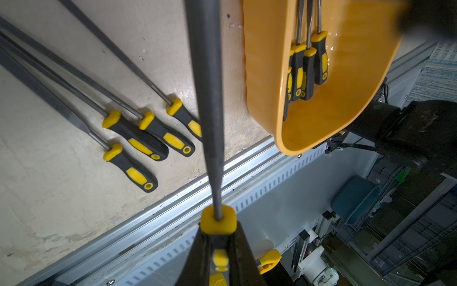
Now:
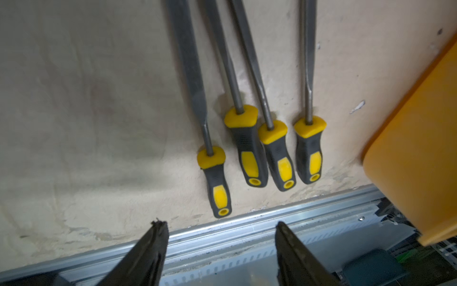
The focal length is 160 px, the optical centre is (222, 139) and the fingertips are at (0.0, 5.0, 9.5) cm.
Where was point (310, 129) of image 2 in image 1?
[171, 108]
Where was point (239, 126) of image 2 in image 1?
[110, 125]
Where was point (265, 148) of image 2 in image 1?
[148, 132]
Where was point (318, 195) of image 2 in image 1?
[241, 150]
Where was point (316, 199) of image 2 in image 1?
[242, 153]
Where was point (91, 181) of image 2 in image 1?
[37, 197]
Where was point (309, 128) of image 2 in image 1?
[171, 108]
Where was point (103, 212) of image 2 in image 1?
[61, 218]
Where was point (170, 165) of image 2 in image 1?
[90, 167]
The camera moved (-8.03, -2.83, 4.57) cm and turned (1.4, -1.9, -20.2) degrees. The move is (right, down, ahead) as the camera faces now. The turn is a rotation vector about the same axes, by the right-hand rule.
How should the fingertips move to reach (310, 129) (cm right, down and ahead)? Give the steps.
In image 1: (171, 108)
Lens distortion: small
With the camera's turn undone = (171, 108) rotated by (-1.4, 1.9, 20.2) degrees = (190, 98)
Parallax in x = 190 - 310 = -120 px
Pixels from centre = 190 - 222 = -32 px
Depth = (focal length * move right - pixels from centre * move ahead) / parallax = (160 * (-8.03) - (-32) * 4.57) / (-120) = (-1284.8 - (-146.24)) / (-120) = -1138.56 / (-120) = 9.5 cm
Right of the camera = (x - centre x) * depth / focal length = (310 - 222) * 9.5 / 160 = 5.2 cm
Down from the camera = (y - centre y) * depth / focal length = (129 - 139) * 9.5 / 160 = -0.6 cm
From the fingertips = (right, down, depth) - fingertips = (5.2, -0.6, 9.5) - (0.0, 5.0, 9.5) = (5.2, -5.6, 0.0) cm
Between the fingers? no
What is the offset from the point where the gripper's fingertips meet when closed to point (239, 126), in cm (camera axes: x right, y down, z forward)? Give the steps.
In image 1: (110, 125)
Lens distortion: small
With the camera's turn undone = (110, 125) rotated by (-1.4, 1.9, 20.2) degrees = (129, 93)
Parallax in x = 129 - 239 = -110 px
Pixels from centre = 129 - 222 = -93 px
Depth = (focal length * move right - pixels from centre * move ahead) / parallax = (160 * (-8.03) - (-93) * 4.57) / (-110) = (-1284.8 - (-425.01)) / (-110) = -859.79 / (-110) = 7.8 cm
Right of the camera = (x - centre x) * depth / focal length = (239 - 222) * 7.8 / 160 = 0.8 cm
Down from the camera = (y - centre y) * depth / focal length = (126 - 139) * 7.8 / 160 = -0.6 cm
From the fingertips = (right, down, depth) - fingertips = (0.8, -0.6, 7.8) - (0.0, 5.0, 9.5) = (0.8, -5.6, -1.7) cm
Between the fingers? no
